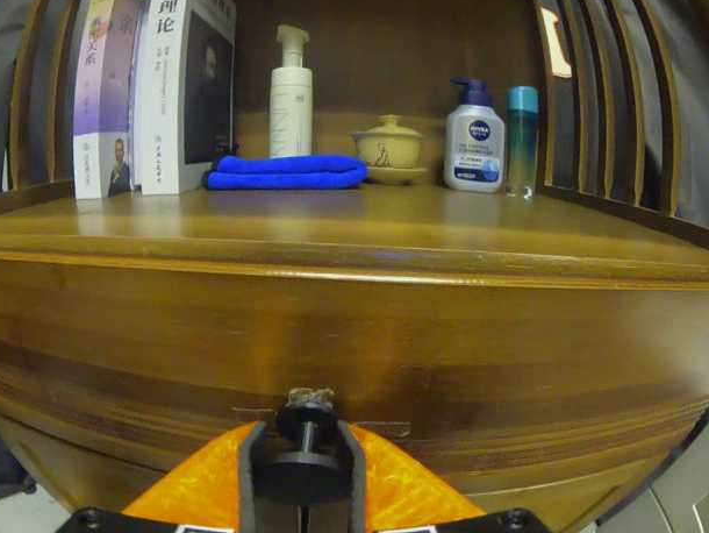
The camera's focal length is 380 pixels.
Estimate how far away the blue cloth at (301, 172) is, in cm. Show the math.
Actual span ≈ 13.3 cm
Edges: (208, 172), (367, 172)
Span in the image = 367 − 208 = 159 px
Depth = focal length × actual span ÷ span in the image = 380 × 13.3 ÷ 159 = 31.8 cm
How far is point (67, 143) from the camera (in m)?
0.288
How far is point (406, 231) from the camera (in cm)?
15.3
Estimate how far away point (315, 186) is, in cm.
30.3
